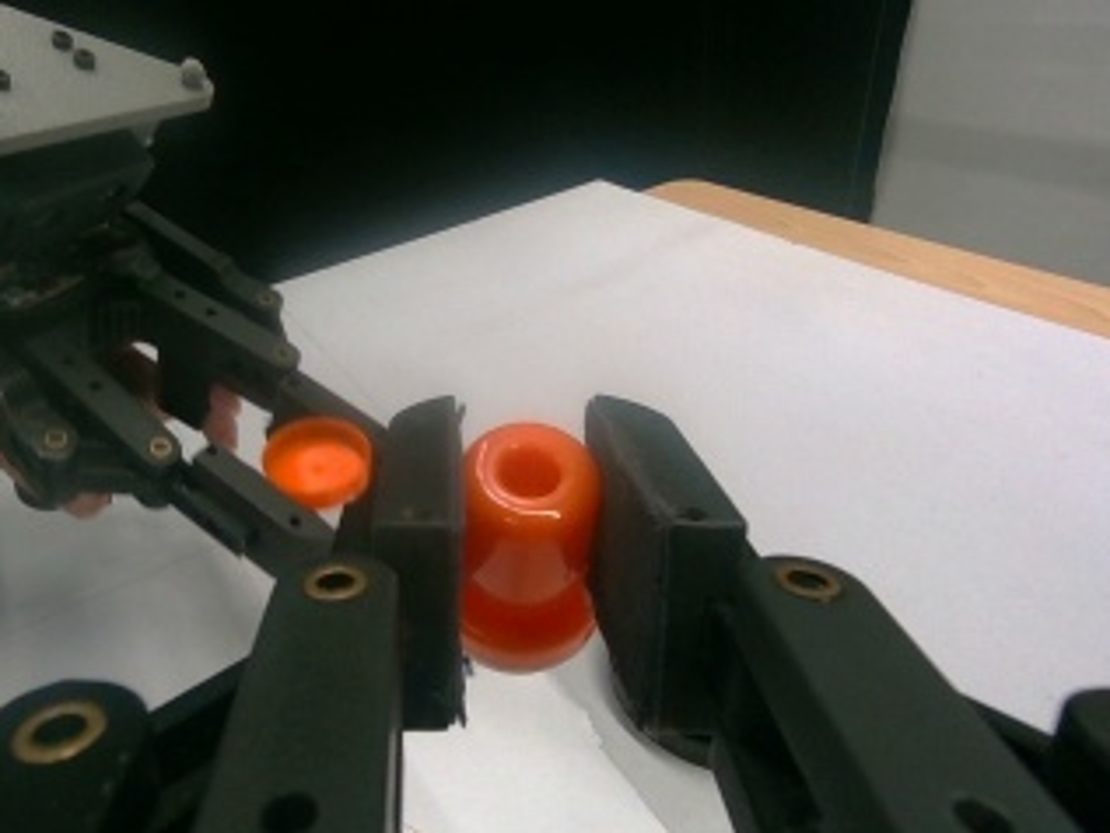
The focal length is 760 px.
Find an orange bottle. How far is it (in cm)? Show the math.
Pixel: (526, 540)
Edges: (528, 670), (535, 425)
Span in the image = √((535 − 528)² + (670 − 425)²) = 245 px
True span ≈ 3.2 cm
Distance = focal length × true span ÷ span in the image = 760 × 3.2 ÷ 245 = 9.9 cm
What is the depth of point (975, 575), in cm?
25.1
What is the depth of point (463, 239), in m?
0.556
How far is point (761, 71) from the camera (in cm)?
116.3
